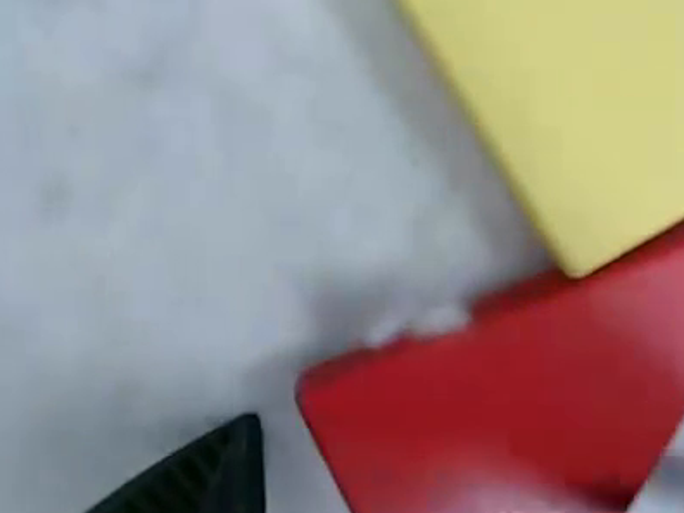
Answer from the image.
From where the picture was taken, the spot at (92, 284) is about 0.127 m away.
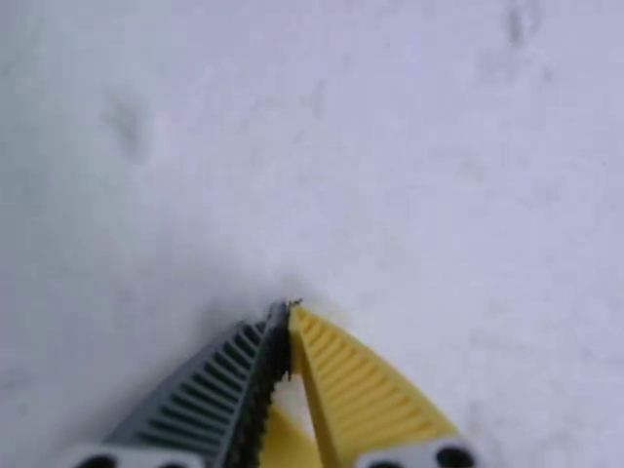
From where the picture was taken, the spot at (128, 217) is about 0.127 m away.
